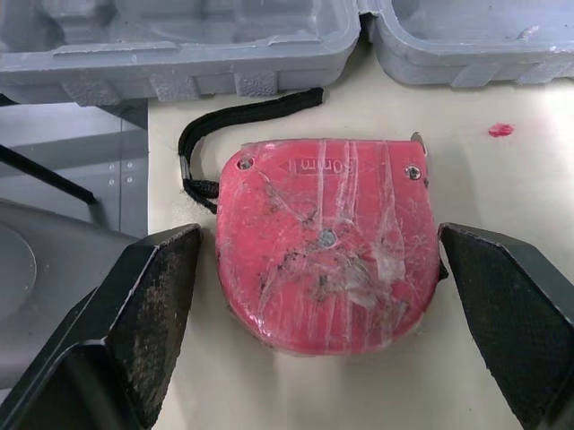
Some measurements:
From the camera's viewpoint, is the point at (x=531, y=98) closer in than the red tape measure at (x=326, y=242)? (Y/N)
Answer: N
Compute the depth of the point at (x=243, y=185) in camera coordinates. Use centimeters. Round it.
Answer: Looking through the camera, the point at (x=243, y=185) is about 9 cm away.
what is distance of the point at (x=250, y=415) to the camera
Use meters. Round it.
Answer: The point at (x=250, y=415) has a depth from the camera of 0.09 m.
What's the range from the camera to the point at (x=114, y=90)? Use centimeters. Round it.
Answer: The estimated depth of the point at (x=114, y=90) from the camera is 11 cm.
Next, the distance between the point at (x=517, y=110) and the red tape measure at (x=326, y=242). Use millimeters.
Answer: Measured in 3D, the distance from the point at (x=517, y=110) to the red tape measure at (x=326, y=242) is 91 mm.
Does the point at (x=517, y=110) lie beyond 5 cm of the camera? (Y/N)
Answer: Y
